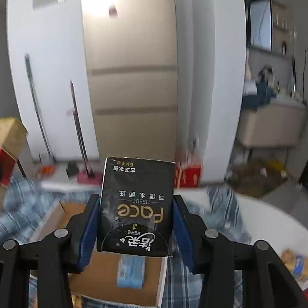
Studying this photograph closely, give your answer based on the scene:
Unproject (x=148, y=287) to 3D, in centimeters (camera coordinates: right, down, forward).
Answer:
(-0.4, 22.2, 24.3)

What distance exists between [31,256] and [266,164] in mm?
2247

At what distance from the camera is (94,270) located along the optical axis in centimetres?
26.2

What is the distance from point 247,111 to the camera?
4.008ft

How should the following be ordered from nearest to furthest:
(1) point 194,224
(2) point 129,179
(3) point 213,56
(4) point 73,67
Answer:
(1) point 194,224, (2) point 129,179, (3) point 213,56, (4) point 73,67

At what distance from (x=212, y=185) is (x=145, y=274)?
1384mm

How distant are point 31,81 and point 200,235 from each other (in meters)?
1.810

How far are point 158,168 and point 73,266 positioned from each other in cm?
7.9

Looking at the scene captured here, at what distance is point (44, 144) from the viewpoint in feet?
5.416

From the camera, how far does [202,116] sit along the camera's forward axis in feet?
4.428

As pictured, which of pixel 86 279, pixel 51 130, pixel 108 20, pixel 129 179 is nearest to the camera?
pixel 129 179

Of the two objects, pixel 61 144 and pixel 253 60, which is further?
pixel 61 144

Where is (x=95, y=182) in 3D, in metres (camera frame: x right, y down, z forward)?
(-0.472, 0.236, 1.402)

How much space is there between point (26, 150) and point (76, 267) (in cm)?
254.8

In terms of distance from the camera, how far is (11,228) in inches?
11.12

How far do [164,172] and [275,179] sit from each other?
1980 millimetres

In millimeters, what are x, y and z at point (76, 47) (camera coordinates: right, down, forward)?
(-623, -891, 1215)

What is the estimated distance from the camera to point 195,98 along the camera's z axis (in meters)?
1.460

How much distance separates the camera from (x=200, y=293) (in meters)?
0.230

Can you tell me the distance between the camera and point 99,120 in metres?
1.068

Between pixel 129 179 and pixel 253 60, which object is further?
pixel 253 60

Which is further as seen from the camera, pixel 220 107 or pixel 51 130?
pixel 51 130

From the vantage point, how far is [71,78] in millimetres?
1349
